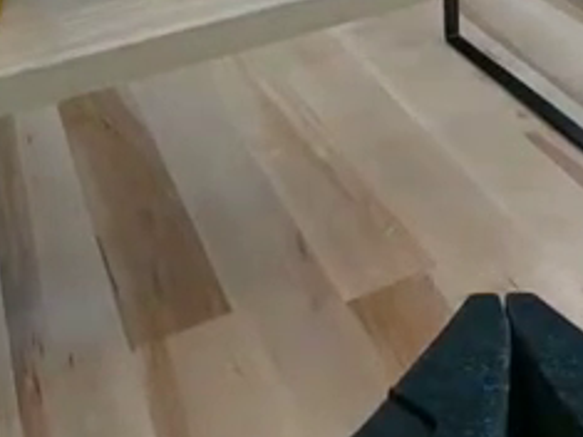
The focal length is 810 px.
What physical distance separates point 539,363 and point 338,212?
31.9cm

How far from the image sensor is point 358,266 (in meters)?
0.365

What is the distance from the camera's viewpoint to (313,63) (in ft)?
1.701

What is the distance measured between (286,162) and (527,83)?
0.505ft

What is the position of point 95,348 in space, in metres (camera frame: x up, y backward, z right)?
(-0.053, -0.351, -0.077)

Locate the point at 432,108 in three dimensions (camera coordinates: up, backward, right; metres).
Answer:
(0.064, -0.458, 0.083)

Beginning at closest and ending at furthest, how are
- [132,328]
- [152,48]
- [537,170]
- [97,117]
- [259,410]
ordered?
[152,48] → [259,410] → [132,328] → [537,170] → [97,117]

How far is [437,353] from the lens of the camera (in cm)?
8.3

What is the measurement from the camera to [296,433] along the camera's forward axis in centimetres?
30.2

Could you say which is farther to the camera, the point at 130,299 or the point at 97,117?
the point at 97,117

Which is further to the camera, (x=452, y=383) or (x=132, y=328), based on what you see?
(x=132, y=328)

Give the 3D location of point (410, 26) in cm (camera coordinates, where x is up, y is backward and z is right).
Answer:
(13.2, -54.4, 8.3)

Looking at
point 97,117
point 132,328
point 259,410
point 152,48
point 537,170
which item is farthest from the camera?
point 97,117

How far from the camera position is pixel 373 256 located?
36.7cm

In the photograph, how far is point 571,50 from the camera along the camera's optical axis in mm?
488

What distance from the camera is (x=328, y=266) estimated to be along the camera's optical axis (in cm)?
36.8

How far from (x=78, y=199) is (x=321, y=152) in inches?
4.95

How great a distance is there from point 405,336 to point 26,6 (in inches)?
7.19

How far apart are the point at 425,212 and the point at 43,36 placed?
20.3cm

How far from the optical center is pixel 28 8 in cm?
25.9

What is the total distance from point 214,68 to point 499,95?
0.185 meters

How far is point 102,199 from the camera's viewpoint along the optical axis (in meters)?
0.432

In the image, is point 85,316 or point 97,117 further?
point 97,117
